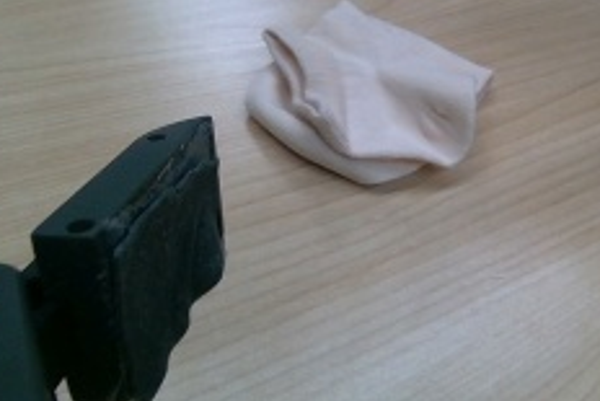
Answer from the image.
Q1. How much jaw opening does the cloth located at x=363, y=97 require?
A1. Close to 8.8 cm.

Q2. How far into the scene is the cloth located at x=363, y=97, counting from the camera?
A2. Around 22.2 cm.

